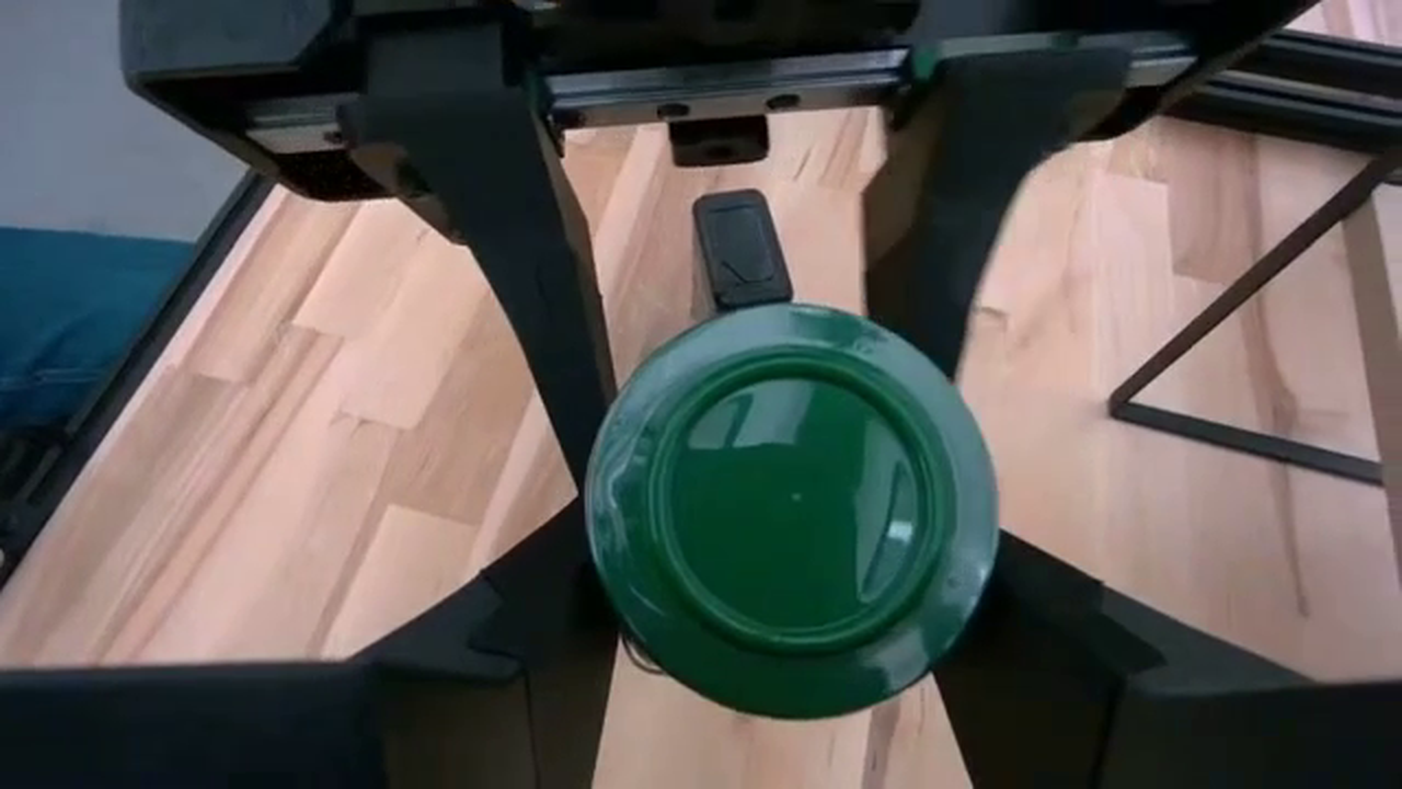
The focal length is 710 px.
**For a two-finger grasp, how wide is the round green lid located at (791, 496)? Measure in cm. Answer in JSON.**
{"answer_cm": 4.4}

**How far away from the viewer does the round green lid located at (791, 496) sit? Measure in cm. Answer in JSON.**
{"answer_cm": 7.6}

